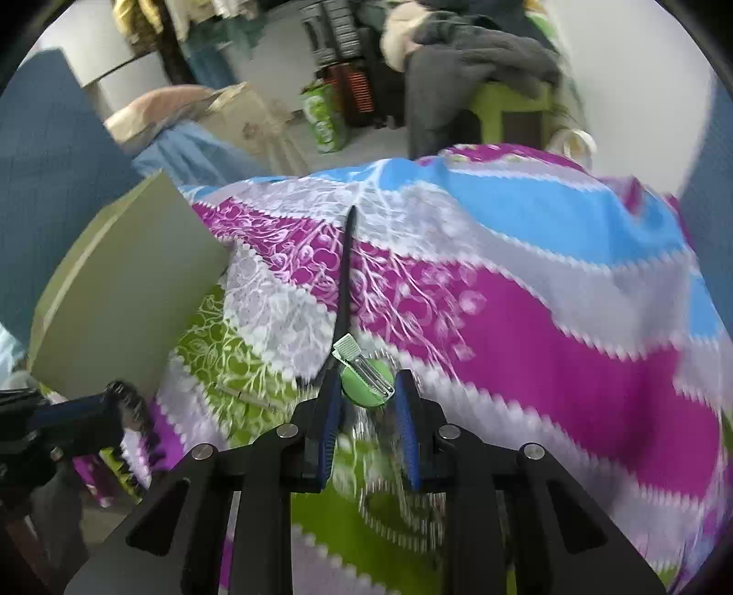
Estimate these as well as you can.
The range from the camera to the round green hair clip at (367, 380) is 12 cm.
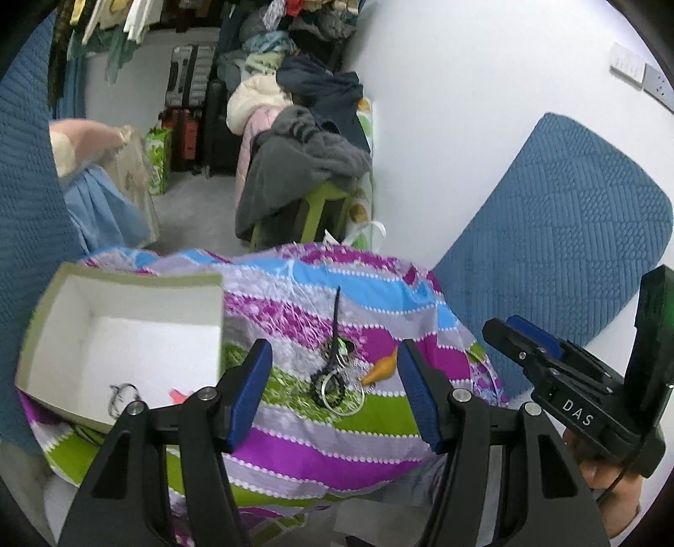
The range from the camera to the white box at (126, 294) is 25 cm.
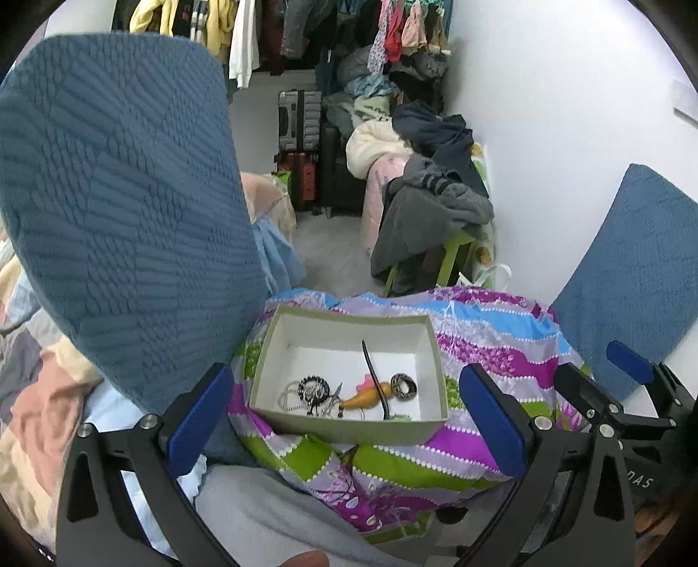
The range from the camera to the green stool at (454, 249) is 86 cm.
